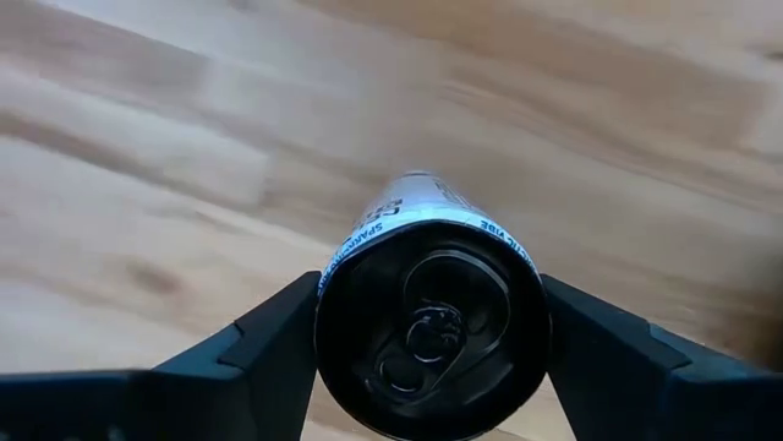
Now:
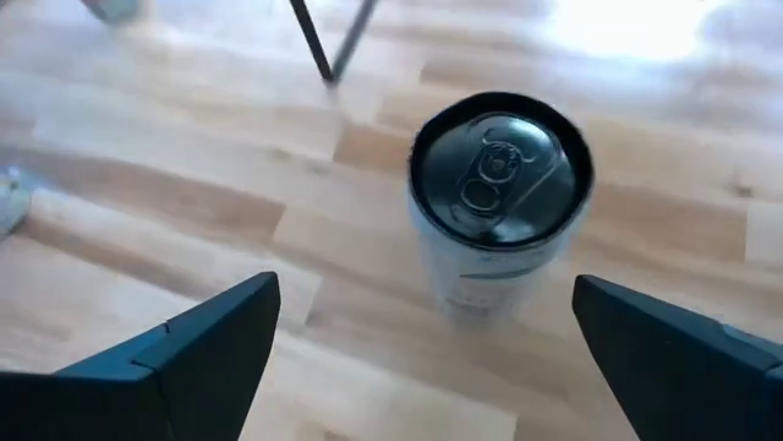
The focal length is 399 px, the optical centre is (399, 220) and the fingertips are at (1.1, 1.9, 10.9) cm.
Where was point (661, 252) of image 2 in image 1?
[652, 136]
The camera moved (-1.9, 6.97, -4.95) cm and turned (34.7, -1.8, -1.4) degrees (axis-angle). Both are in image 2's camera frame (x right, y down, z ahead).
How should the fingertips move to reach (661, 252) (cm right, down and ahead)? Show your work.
In image 1: (652, 136)
Lens distortion: small
Without the rotation = (652, 136) rotated by (-34.7, 1.8, 1.4) degrees = (687, 396)
Parallax in y = 396 − 252 = 144 px
Pixels from centre = 396 − 220 = 176 px
Depth = (focal length × move down − pixels from centre × move ahead) ÷ parallax = (399 × 6.97 − 176 × (-4.95)) ÷ 144 = (2781.03 − (-871.2)) ÷ 144 = 3652.23 ÷ 144 = 25.4 cm
Right of the camera ≈ 16.9 cm
Down from the camera ≈ 2.1 cm
From the fingertips = (right, down, depth) − fingertips = (16.9, 2.1, 25.4) − (1.1, 1.9, 10.9) = (15.8, 0.2, 14.5) cm
If I closed now, would that point be between the fingertips? no
